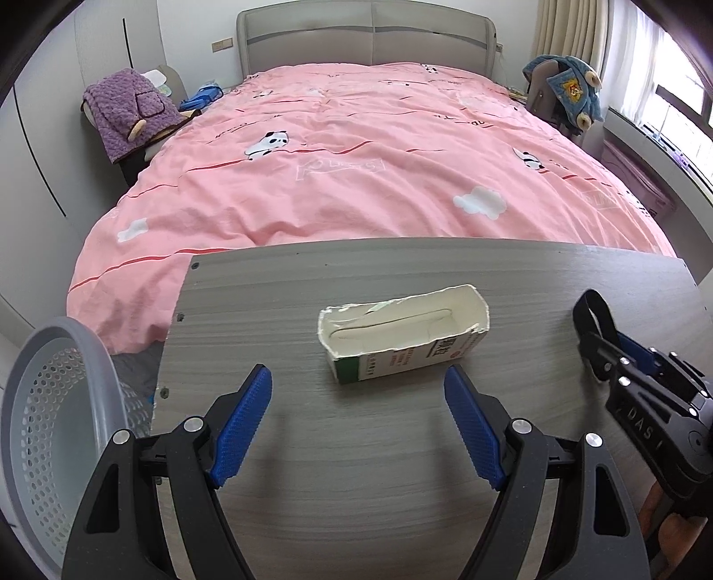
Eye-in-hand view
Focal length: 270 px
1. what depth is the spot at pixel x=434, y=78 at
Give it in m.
1.127
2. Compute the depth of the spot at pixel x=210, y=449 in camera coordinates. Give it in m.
0.065
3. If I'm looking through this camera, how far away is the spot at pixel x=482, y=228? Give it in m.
0.326
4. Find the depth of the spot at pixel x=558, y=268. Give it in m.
0.196
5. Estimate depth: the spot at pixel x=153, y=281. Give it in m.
0.291
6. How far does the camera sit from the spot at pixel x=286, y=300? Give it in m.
0.178
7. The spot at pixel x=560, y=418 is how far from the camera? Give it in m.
0.129
